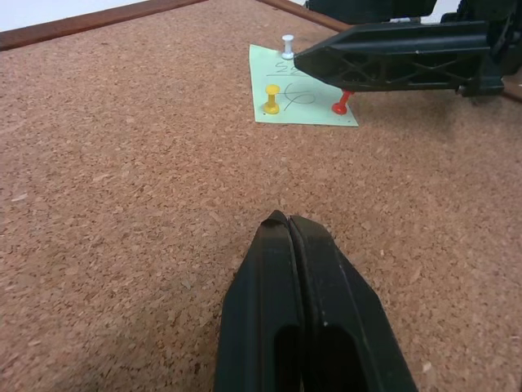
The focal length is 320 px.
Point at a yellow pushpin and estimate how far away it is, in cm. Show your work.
Position in the image: (271, 108)
Endpoints: (270, 113), (272, 85)
Span in pixels = √((272 - 270)² + (113 - 85)²) = 28 px
True span ≈ 1.4 cm
Distance = focal length · true span / span in pixels = 320 · 1.4 / 28 = 16.0 cm
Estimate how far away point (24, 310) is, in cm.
8.4
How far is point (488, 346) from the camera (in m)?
0.093
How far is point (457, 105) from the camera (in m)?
0.182
